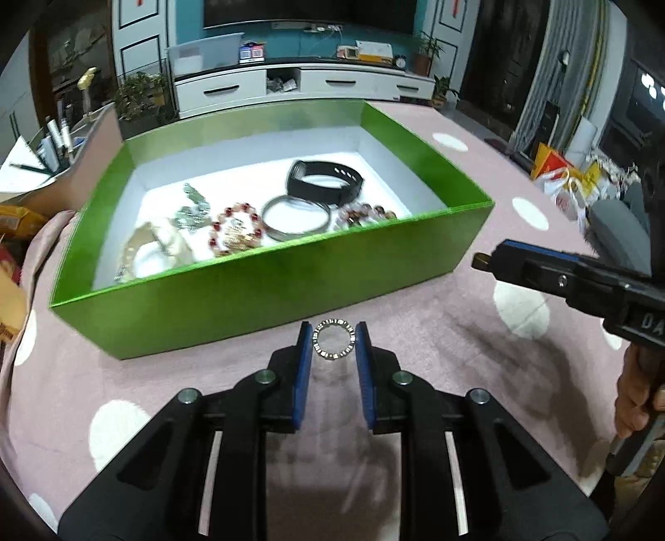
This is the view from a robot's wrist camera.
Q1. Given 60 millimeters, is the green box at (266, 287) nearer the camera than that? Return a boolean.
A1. False

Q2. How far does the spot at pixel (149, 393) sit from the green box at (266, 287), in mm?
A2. 110 millimeters

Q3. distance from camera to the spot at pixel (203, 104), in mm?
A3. 1277 millimeters

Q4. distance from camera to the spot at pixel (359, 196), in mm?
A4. 248 millimeters

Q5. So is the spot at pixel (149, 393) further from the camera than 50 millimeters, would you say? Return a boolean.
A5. True

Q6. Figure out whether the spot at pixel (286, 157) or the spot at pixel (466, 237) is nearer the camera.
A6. The spot at pixel (466, 237)

